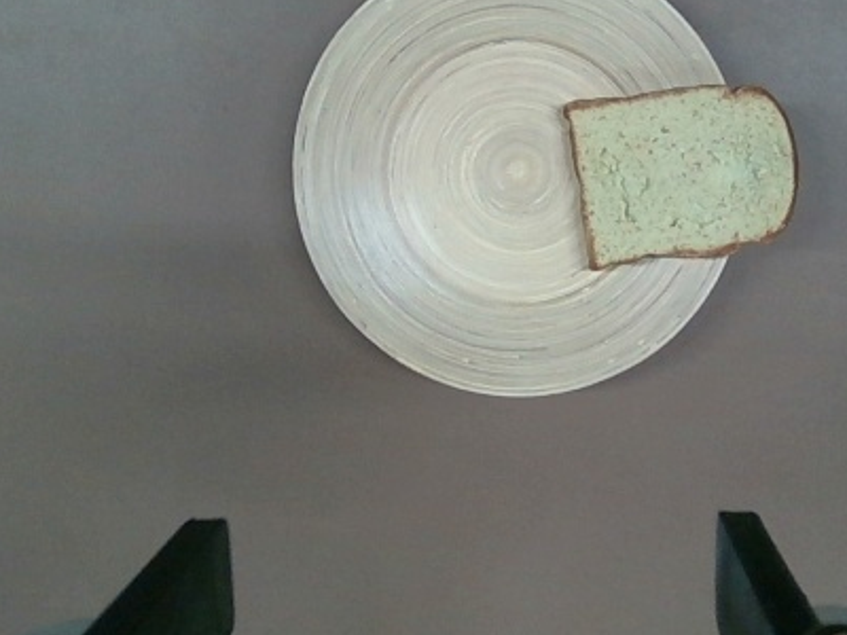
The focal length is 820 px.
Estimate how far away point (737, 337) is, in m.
0.596
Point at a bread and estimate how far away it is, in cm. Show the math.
Location: (685, 176)
Endpoints: (578, 187), (797, 160)
Size in the image = sqrt((797 - 578)^2 + (187 - 160)^2) = 221 px
True size ≈ 14.1 cm
Depth = focal length * true size / size in the image = 820 * 14.1 / 221 = 52.3 cm
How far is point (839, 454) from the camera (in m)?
0.604
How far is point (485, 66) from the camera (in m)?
0.562
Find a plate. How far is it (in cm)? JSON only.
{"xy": [437, 170], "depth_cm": 57.5}
